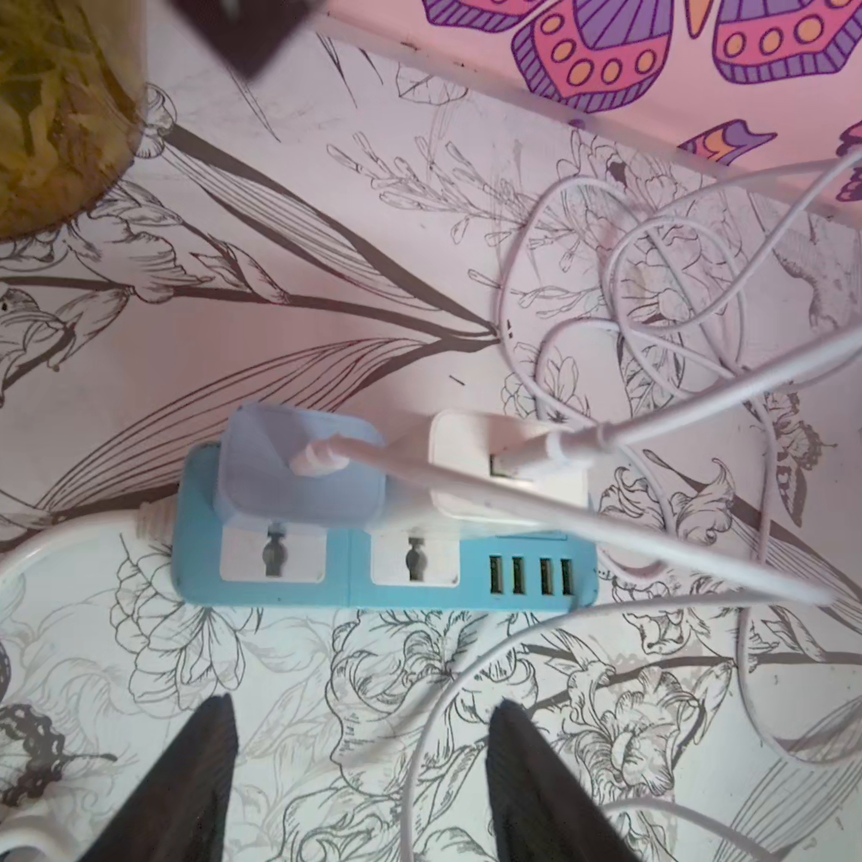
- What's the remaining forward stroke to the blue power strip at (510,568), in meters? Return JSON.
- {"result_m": 0.084}
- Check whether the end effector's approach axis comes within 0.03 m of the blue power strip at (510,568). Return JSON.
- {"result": false}
